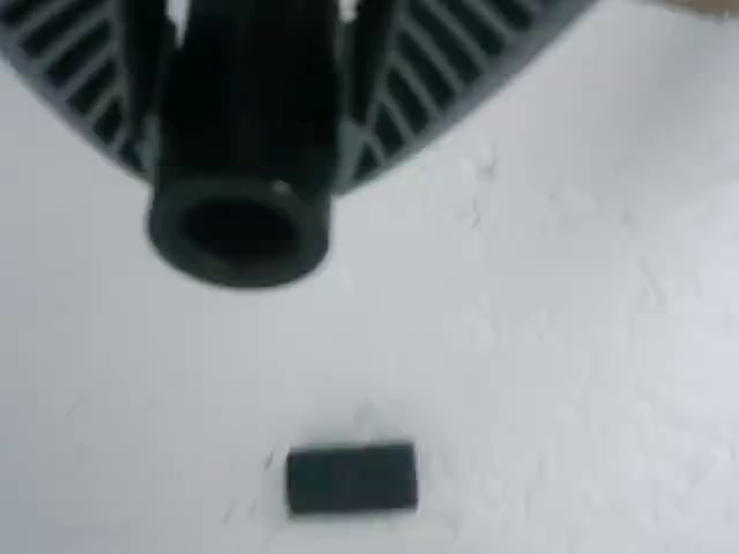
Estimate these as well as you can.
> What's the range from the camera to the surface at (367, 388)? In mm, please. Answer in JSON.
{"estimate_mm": 286}
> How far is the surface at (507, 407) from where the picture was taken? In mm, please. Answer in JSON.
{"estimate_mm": 287}
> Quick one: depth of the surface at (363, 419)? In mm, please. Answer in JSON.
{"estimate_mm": 283}
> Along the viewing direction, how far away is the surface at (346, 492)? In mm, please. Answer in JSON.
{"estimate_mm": 275}
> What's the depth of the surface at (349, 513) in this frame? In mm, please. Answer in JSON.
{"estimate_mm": 274}
